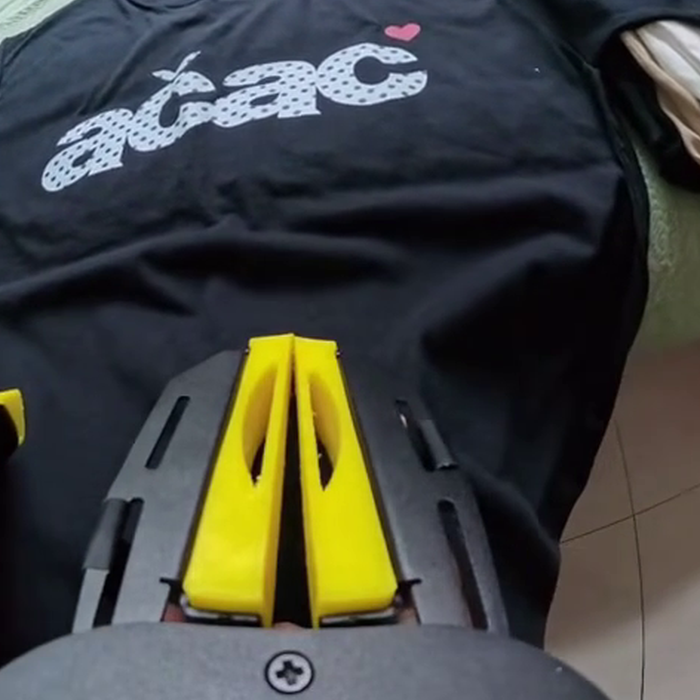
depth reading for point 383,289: 7.2 in
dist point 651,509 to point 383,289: 25.7 in
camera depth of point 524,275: 7.0 in
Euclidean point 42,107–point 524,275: 13.9 in
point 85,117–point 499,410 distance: 12.6 in
